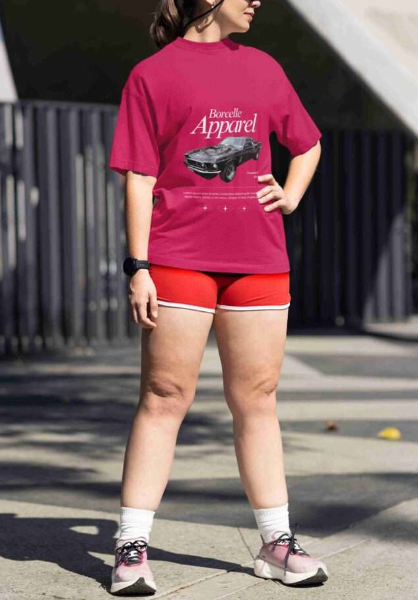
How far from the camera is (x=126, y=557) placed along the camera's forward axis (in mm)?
5601

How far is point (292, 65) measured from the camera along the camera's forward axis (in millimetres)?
25932

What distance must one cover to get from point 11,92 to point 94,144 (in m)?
20.6

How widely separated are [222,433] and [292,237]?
45.8 feet

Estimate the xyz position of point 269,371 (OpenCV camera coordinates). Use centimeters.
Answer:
(19, 22, 579)

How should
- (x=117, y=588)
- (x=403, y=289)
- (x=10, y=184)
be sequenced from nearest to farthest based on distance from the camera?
(x=117, y=588) → (x=10, y=184) → (x=403, y=289)

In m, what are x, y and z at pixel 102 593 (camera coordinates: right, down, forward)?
(-0.32, 0.88, 5.57)

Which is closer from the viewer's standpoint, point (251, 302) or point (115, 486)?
point (251, 302)

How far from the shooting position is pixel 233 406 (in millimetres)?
5868

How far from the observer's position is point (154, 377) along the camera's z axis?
564 cm

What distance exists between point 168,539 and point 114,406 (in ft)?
20.1

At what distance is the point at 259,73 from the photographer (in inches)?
223

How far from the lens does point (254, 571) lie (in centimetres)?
597

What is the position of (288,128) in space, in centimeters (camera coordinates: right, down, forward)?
(25, -54, 582)

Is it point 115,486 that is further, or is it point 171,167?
point 115,486

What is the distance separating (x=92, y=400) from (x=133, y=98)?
804 cm

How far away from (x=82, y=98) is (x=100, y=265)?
10424mm

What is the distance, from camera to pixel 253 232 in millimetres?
5639

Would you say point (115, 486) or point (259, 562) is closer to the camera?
point (259, 562)

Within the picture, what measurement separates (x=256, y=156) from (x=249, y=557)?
1.50 m

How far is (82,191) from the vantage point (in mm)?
20199

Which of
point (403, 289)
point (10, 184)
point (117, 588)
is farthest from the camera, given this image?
point (403, 289)

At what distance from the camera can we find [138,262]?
554 cm
